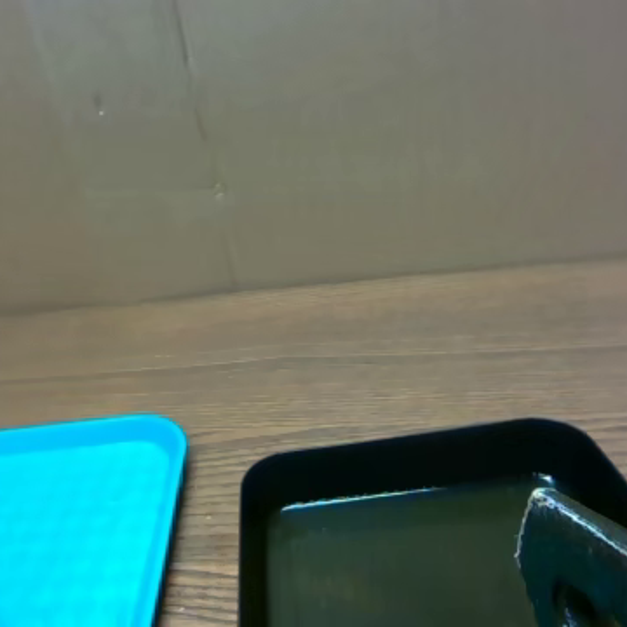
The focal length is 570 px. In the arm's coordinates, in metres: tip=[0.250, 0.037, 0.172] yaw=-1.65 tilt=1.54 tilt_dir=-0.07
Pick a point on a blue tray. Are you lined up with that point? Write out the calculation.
Blue tray: at (11, 497)
Where the gripper would land, going straight down: below the image
Gap right in the image ~ -0.202 m
Gap up in the image ~ 0.226 m
Image right, in the arm's axes = (cos(yaw), sin(yaw)) = (cos(-1.65), sin(-1.65)) = (-0.079, -0.997)
Image up, in the arm's axes = (-sin(yaw), cos(yaw)) = (0.997, -0.079)
Move = gap right * image right + gap up * image up = -0.202 * (-0.079, -0.997) + 0.226 * (0.997, -0.079) = (0.241, 0.184) m
New position = tip + move = (0.250, 0.037) + (0.241, 0.184) = (0.491, 0.221) m
Distance to move = sqrt(0.241**2 + 0.184**2) = 0.303 m
Lined up (within 0.02 m)? 0.303 >= 0.02, so no
